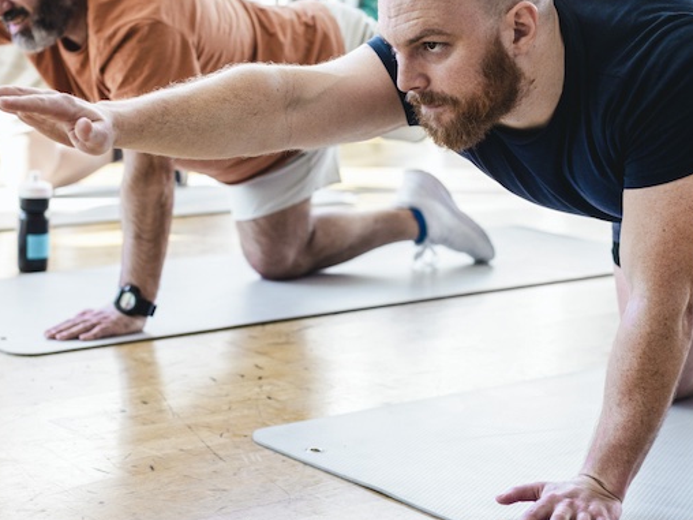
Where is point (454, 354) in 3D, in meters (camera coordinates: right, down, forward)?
(0.22, 0.19, 2.62)

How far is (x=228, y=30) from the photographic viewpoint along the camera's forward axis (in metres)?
2.80

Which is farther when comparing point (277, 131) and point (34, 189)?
point (34, 189)

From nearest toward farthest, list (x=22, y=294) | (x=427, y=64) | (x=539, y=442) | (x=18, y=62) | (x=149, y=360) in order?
(x=427, y=64) → (x=539, y=442) → (x=149, y=360) → (x=22, y=294) → (x=18, y=62)

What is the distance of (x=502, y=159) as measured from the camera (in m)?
1.78

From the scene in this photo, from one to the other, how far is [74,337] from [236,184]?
0.68 m

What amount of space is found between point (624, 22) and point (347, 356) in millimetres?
1091

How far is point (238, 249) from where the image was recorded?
12.1ft

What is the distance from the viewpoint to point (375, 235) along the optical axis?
3360mm

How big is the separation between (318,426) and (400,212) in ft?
4.59

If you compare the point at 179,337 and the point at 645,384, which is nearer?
the point at 645,384

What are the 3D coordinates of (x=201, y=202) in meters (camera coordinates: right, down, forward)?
(-0.50, -0.20, 4.45)

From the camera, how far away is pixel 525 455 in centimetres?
197

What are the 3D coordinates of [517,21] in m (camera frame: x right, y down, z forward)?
(0.21, -0.29, 1.59)

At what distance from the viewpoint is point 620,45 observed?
1.65 metres

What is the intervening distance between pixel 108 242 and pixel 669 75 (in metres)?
2.38

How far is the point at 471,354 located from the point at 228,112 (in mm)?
1141

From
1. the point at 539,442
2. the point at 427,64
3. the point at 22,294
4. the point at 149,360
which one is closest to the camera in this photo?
the point at 427,64

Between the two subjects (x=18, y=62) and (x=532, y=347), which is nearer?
(x=532, y=347)

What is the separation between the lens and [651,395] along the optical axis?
1.62 metres

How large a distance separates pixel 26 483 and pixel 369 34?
1.92 m

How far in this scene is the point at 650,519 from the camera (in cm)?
173

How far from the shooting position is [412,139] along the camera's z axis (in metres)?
3.77
